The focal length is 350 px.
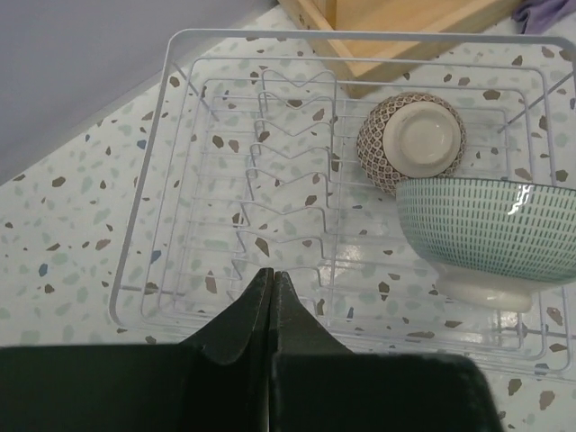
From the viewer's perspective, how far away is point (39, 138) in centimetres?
48.7

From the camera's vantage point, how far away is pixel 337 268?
1.320ft

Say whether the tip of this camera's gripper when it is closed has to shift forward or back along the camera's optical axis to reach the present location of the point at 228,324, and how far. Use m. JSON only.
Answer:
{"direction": "back", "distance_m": 0.061}

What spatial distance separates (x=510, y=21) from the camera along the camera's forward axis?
1.537 feet

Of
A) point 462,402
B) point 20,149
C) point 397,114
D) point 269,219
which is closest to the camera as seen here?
point 462,402

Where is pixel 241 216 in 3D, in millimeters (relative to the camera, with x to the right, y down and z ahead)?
(-64, -3, 429)

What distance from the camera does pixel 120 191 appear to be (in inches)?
17.89

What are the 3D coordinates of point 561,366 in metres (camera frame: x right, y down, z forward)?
(0.274, 0.152, 0.356)

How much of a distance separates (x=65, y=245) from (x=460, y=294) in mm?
456

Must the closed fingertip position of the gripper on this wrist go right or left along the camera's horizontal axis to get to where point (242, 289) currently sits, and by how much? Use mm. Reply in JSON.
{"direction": "left", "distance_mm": 51}

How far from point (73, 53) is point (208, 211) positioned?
25.8 cm

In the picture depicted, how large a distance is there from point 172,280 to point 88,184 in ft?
0.592

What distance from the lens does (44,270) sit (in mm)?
434

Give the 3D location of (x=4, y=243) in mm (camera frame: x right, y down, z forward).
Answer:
(-375, 32, 449)

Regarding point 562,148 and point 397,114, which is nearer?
point 397,114

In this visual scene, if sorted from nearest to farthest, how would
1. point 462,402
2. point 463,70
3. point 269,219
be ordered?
point 462,402 < point 269,219 < point 463,70

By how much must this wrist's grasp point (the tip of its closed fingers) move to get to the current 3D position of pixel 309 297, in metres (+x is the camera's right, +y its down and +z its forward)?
(0.026, 0.064, 0.249)

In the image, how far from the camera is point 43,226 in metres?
0.450

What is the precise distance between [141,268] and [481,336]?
393 millimetres

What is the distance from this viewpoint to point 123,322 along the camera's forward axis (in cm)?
40.8

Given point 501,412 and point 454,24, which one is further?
point 454,24

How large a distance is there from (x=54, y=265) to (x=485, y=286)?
18.66 inches

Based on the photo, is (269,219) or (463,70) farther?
(463,70)

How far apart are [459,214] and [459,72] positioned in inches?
14.86

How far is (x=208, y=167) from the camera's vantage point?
45.2cm

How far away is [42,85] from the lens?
438mm

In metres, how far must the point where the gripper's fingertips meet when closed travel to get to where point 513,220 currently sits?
0.109
